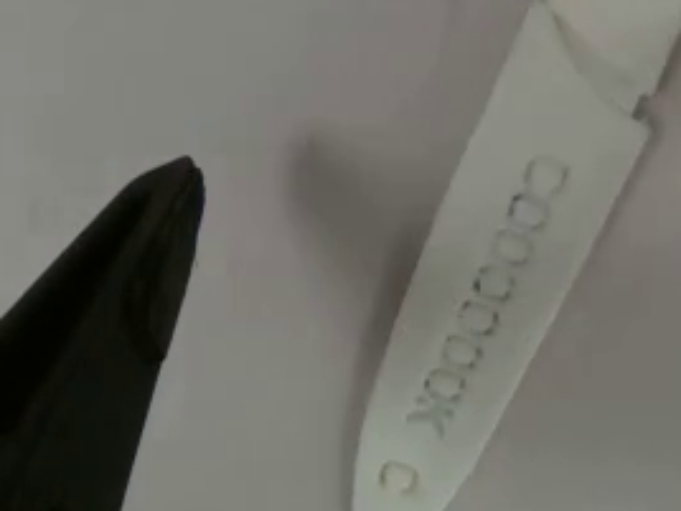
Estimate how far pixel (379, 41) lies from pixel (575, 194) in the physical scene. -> 1.6 inches
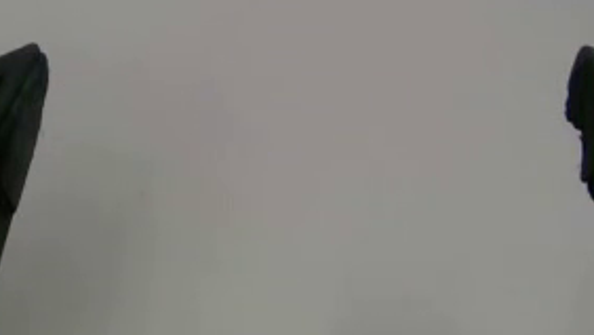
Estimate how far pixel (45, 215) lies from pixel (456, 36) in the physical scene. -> 9.5 inches
